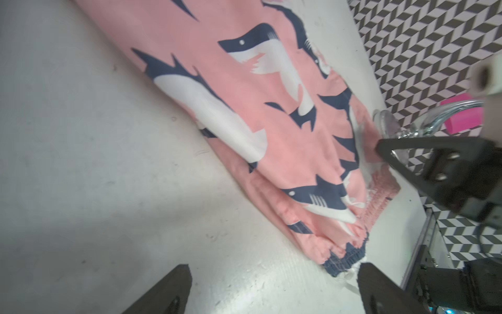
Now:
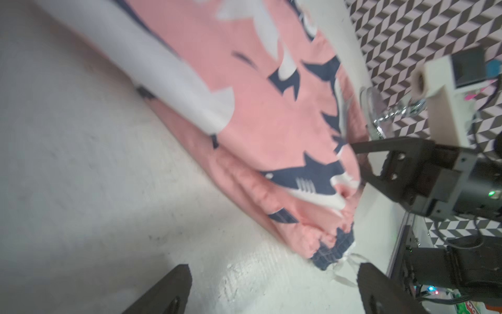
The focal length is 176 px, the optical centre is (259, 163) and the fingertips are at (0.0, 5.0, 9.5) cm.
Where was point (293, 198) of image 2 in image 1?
[309, 212]
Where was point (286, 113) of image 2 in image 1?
[303, 144]
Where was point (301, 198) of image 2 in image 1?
[315, 212]
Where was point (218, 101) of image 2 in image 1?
[257, 139]
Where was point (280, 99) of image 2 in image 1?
[299, 133]
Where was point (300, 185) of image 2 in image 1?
[313, 200]
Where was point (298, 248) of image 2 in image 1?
[311, 254]
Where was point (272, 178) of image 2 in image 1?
[293, 195]
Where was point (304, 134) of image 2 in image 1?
[317, 160]
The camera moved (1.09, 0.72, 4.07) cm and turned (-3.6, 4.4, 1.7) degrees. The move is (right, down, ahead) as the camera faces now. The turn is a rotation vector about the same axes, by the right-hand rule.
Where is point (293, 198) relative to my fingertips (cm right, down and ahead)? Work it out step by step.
Same point in image 1: (309, 212)
Lens distortion: small
Without the rotation = (309, 212) rotated by (3.6, -4.4, -1.7) degrees = (295, 198)
Shift in x = 295 − 293 = 2 px, too small to triangulate
Depth by eye ≈ 13.8 cm
Right of the camera ≈ 2.7 cm
Down from the camera ≈ 2.5 cm
From the fingertips = (right, down, depth) − fingertips = (2.7, 2.5, 13.8) − (0.0, 5.0, 9.5) = (2.7, -2.5, 4.3) cm
Between the fingers? no
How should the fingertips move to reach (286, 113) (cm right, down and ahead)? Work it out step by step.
Same point in image 1: (303, 144)
Lens distortion: small, but non-square pixels can throw off triangulation
Depth by eye ≈ 12.8 cm
Right of the camera ≈ 2.0 cm
Down from the camera ≈ -3.4 cm
From the fingertips = (right, down, depth) − fingertips = (2.0, -3.4, 12.8) − (0.0, 5.0, 9.5) = (2.0, -8.4, 3.3) cm
Between the fingers? no
